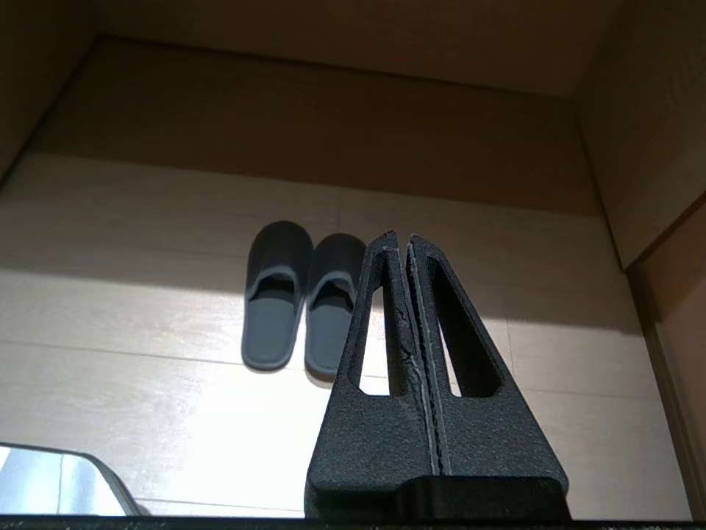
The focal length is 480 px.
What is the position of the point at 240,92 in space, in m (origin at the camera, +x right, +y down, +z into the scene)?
(-0.252, -0.387, 1.068)

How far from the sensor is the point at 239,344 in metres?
0.749

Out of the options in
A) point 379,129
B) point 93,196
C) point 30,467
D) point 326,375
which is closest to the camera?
point 30,467

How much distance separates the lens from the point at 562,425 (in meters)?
0.723

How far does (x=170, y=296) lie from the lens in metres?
0.784

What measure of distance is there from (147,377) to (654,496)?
769 mm

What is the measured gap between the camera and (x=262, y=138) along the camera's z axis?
0.998m

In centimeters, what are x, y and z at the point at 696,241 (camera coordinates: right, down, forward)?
(54.5, -3.8, 72.8)

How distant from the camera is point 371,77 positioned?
1.142 metres

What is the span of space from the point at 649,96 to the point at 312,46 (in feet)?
2.367

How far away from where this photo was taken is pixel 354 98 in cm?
109.6

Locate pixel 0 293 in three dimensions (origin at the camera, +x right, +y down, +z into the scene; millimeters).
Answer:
(-558, 45, 759)

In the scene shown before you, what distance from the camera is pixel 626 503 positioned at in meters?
0.668

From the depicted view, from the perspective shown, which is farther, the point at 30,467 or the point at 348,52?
the point at 348,52

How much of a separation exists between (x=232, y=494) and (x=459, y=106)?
932 millimetres

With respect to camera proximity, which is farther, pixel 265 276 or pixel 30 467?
pixel 265 276

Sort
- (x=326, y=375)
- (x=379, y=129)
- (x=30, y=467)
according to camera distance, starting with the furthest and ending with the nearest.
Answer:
1. (x=379, y=129)
2. (x=326, y=375)
3. (x=30, y=467)

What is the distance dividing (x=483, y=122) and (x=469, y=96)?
93 millimetres

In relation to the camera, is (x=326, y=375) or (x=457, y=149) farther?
(x=457, y=149)

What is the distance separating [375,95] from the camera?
1.107 m

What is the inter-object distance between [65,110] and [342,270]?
0.702 metres

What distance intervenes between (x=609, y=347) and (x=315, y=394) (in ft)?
1.674

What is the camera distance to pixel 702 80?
72.7cm
